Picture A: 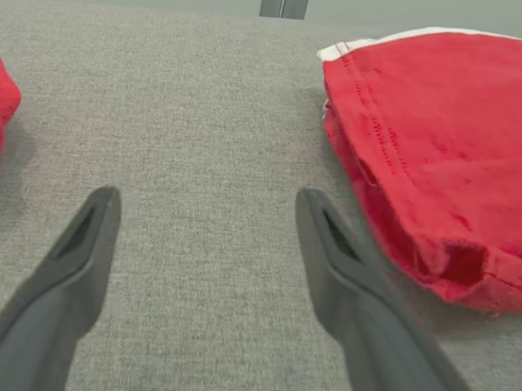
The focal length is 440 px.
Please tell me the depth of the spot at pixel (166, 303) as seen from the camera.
0.163 m.
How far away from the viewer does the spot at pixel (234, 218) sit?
0.195 m.
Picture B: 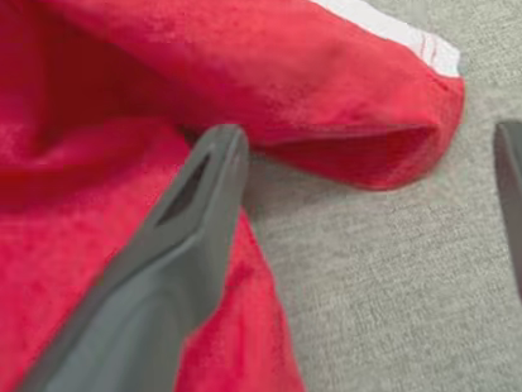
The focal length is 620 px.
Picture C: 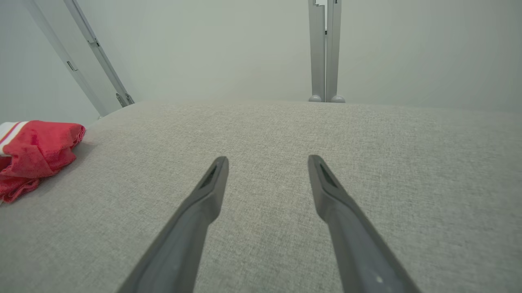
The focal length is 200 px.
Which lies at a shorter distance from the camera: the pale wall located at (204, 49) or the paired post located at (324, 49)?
The paired post.
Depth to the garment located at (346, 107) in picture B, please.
0.184 m.
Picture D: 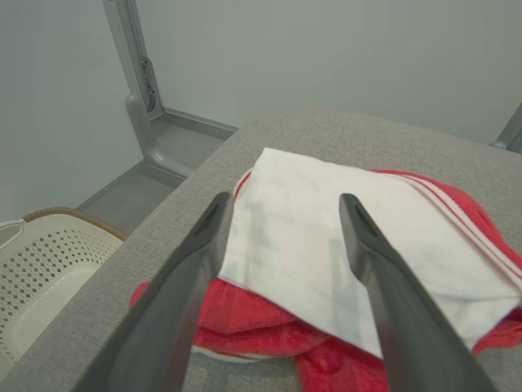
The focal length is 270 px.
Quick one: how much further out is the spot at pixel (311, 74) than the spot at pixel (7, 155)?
0.193 m.
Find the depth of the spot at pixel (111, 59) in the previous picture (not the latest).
0.930 m.
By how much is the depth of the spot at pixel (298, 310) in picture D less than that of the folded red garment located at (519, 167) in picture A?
0.071 m.
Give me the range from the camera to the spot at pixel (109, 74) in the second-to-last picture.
0.965 m.
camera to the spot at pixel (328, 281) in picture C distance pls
0.109 m.
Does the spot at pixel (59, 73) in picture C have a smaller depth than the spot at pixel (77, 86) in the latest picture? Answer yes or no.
No.
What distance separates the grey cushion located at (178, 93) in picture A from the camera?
0.258 m.
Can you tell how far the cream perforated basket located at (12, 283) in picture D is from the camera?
0.485 m.
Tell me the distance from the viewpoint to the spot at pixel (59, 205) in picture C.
0.207 m.
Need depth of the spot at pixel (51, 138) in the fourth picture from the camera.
0.480 m.
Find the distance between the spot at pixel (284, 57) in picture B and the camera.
0.175 m.
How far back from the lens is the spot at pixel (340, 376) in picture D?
0.110 m.
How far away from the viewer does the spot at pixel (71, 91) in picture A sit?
0.244 m.
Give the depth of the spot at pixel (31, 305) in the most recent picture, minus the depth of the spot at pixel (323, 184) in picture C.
0.427 m.
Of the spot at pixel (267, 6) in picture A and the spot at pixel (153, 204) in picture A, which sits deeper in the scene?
The spot at pixel (267, 6) in picture A.
